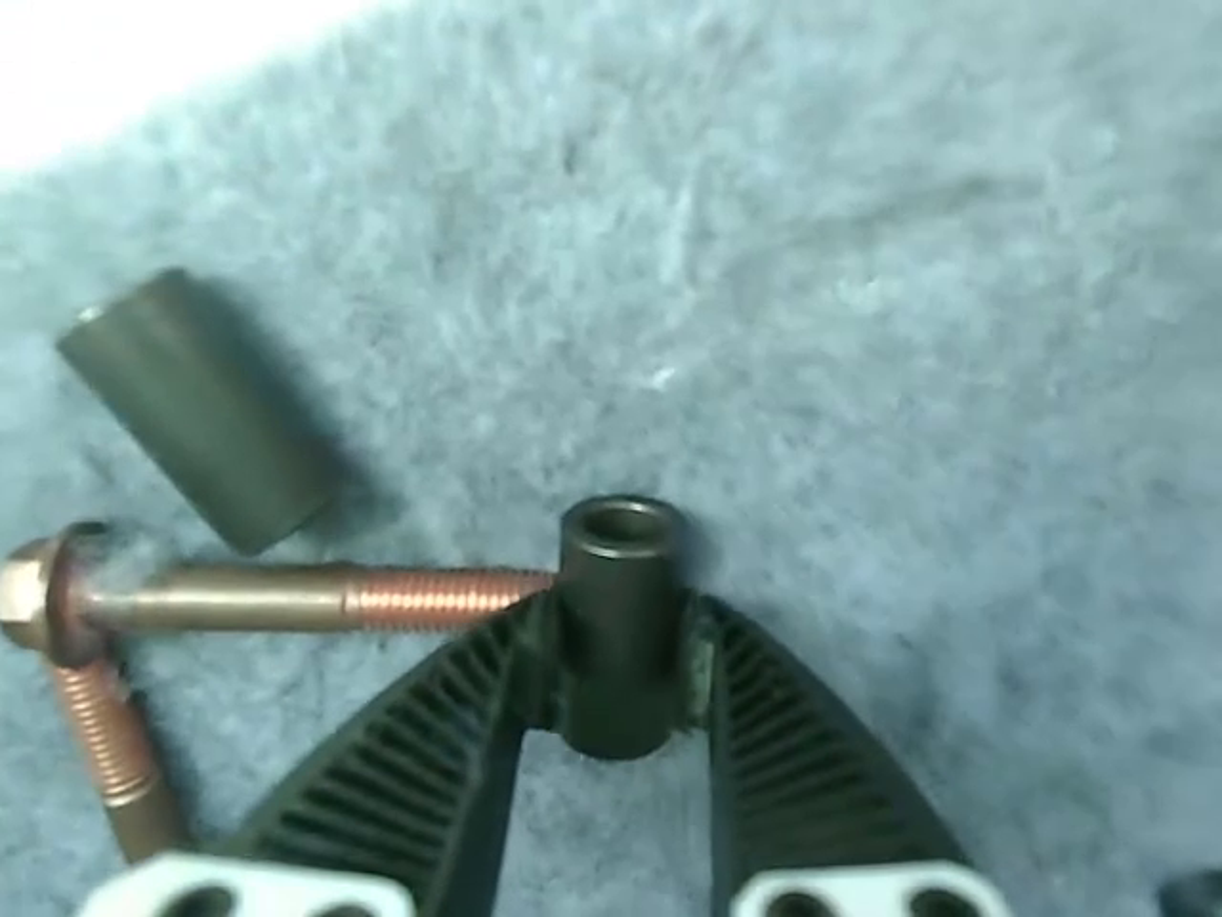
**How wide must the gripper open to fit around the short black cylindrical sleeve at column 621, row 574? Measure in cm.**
About 1.7 cm.

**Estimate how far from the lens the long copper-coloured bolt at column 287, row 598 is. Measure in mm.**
About 115 mm.

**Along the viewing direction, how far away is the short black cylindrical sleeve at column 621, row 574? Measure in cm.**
About 10.7 cm.

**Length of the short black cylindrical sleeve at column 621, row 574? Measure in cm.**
About 3.8 cm.

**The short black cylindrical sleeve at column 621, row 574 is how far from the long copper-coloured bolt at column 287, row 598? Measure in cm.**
About 4.6 cm.

